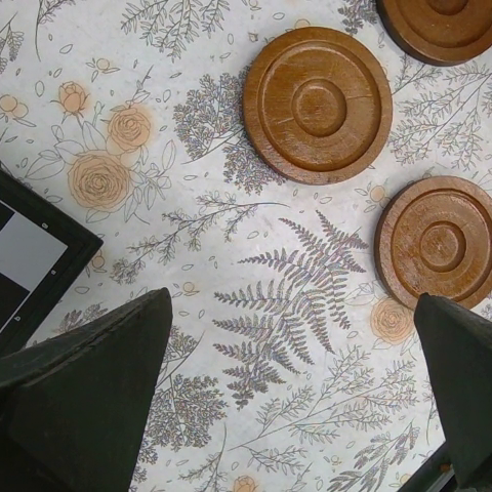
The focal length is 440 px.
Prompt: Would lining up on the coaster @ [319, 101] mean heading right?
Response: Yes

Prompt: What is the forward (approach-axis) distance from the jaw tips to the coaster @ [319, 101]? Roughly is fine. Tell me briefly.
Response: Still 203 mm.

